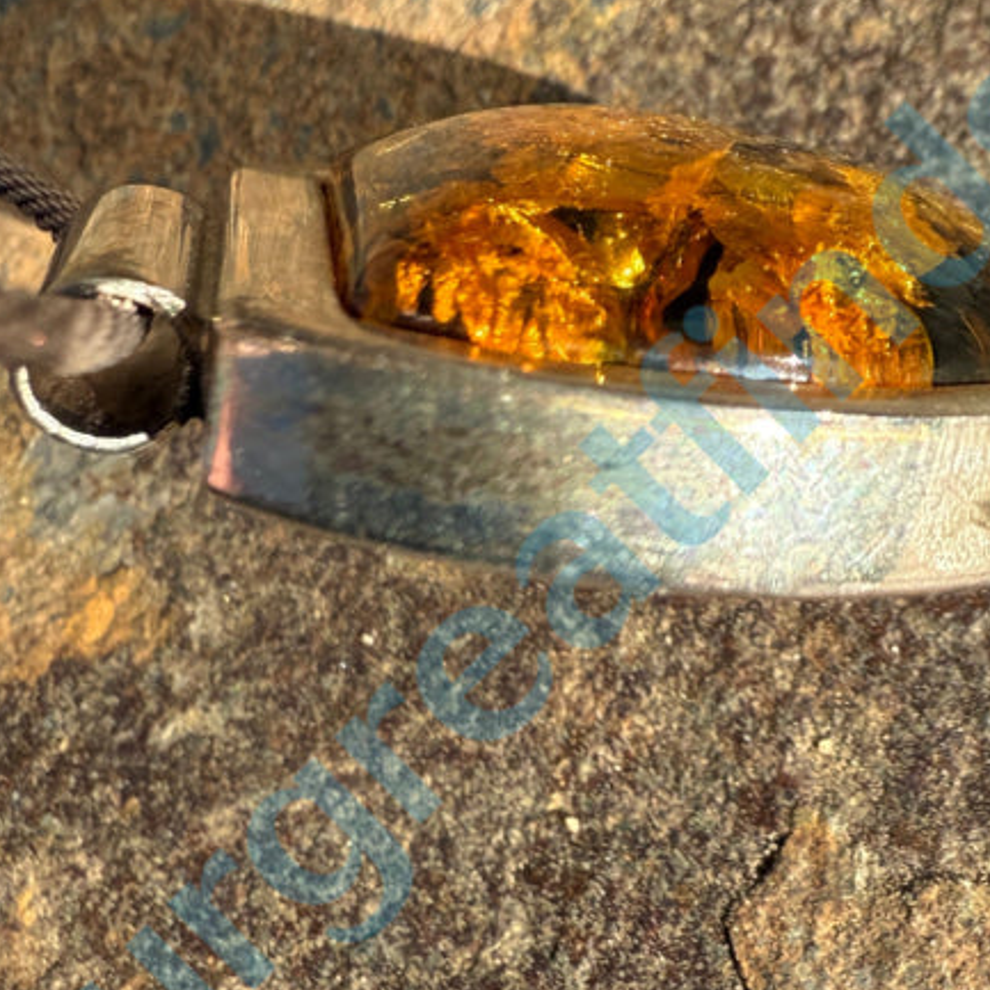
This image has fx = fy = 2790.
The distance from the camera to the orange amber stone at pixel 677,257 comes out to 9.9 centimeters.
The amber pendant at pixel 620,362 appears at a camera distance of 9.7 centimeters.
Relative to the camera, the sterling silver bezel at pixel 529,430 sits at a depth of 9.4 centimeters.
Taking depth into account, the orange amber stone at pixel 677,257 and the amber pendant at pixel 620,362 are 0.5 centimeters apart.
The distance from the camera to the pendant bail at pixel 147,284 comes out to 10.1 centimeters.
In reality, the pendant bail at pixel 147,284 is 0.6 centimeters wide.
